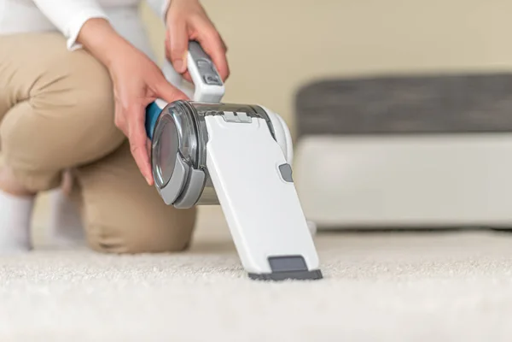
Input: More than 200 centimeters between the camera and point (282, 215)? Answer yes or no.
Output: no
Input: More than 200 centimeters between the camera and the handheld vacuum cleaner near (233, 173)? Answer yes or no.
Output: no
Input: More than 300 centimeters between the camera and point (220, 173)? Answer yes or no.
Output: no
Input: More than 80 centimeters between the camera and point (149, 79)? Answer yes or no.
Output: yes
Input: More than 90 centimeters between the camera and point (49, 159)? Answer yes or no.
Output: yes
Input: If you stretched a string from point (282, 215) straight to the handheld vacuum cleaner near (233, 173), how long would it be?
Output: 0.087 meters
